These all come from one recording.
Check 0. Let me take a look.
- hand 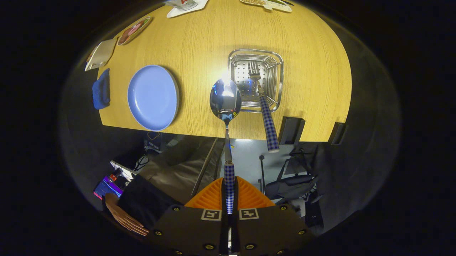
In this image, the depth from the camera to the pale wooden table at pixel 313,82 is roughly 198 millimetres.
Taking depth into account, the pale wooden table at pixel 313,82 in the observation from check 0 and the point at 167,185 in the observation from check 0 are 522 millimetres apart.
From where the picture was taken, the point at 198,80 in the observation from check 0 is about 241 millimetres away.
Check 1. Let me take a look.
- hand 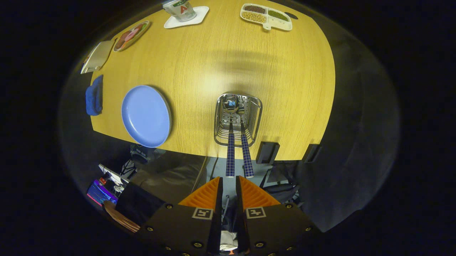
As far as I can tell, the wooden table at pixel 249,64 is 225 millimetres from the camera.
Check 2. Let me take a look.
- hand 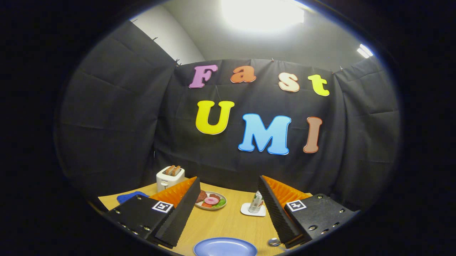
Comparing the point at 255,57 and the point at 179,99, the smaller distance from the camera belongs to the point at 179,99.
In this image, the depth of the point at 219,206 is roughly 504 millimetres.
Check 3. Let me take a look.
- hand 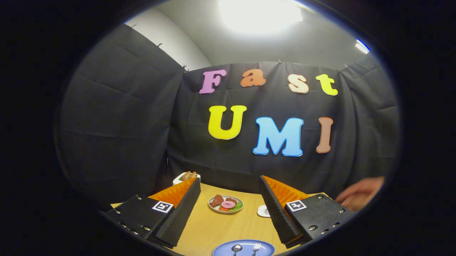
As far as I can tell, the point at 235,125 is 915 millimetres from the camera.
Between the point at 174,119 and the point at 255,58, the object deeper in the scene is the point at 255,58.
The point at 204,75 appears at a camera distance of 1142 millimetres.
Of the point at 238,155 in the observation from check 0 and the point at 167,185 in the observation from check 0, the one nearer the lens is the point at 167,185 in the observation from check 0.
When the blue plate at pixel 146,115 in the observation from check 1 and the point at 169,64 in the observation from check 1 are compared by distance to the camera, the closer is the point at 169,64 in the observation from check 1.
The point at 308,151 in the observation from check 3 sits 693 millimetres from the camera.
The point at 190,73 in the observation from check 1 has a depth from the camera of 237 millimetres.
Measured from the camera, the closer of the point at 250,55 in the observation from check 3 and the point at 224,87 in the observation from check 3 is the point at 224,87 in the observation from check 3.
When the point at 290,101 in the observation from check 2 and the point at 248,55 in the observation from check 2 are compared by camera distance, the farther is the point at 248,55 in the observation from check 2.
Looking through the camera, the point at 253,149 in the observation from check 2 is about 811 millimetres away.
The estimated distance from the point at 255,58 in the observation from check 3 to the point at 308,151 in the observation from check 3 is 2222 millimetres.
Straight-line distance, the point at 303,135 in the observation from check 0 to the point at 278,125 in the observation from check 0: 85 millimetres.
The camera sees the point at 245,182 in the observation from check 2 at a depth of 786 millimetres.
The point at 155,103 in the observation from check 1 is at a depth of 261 millimetres.
